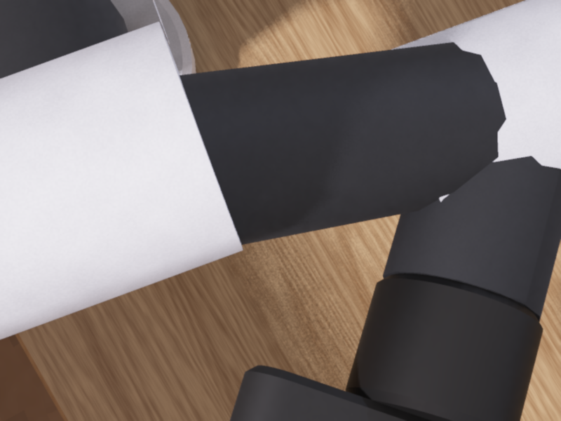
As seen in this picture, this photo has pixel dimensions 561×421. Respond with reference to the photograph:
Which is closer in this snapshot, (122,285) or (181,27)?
(122,285)

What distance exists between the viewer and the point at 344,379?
60.9 centimetres

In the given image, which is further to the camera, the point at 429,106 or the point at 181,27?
the point at 181,27

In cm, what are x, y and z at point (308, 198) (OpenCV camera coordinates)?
(0.8, -0.4, 39.3)

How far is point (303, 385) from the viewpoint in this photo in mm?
408

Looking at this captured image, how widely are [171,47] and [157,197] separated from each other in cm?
24.8

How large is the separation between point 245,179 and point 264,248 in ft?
0.780

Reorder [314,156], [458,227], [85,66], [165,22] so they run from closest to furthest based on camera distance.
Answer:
[85,66] → [314,156] → [458,227] → [165,22]

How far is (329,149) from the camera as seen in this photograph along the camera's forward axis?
1.282 feet

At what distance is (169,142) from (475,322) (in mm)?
123

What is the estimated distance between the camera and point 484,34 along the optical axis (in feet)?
1.429

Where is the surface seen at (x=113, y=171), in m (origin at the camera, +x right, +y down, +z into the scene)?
(-0.045, -0.010, 0.347)

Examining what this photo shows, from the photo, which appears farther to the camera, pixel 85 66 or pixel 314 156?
pixel 314 156

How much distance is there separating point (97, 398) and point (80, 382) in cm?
1.1

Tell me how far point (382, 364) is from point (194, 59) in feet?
0.811

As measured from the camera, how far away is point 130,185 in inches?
13.71

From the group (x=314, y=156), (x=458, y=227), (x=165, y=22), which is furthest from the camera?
(x=165, y=22)

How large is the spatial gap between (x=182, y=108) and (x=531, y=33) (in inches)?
5.51

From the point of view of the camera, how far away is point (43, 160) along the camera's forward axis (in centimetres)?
34.7

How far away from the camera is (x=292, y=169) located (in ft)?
1.266

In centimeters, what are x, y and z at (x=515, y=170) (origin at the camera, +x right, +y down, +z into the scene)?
(7.7, -1.3, 42.4)

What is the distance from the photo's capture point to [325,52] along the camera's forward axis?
623mm

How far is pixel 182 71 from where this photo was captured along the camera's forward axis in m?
0.587
